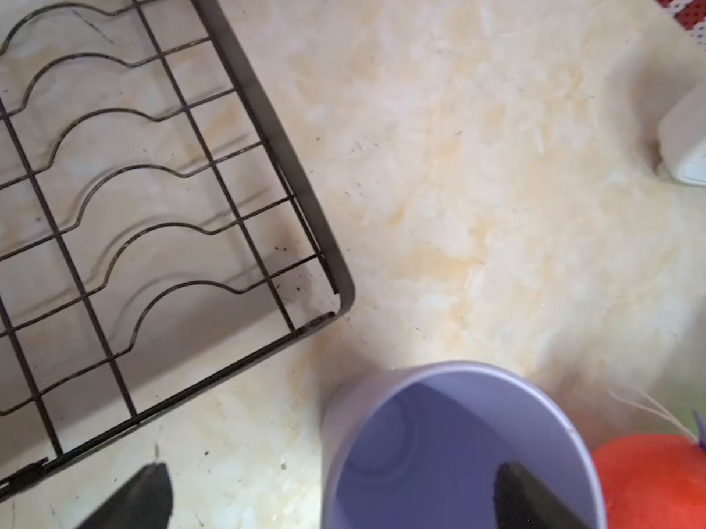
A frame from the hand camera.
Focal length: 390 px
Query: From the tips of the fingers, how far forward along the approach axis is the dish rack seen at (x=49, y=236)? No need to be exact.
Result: Close to 14 centimeters.
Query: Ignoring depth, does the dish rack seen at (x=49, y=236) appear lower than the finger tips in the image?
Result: No.
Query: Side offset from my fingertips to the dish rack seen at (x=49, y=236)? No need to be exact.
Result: 15 centimeters left, roughly.
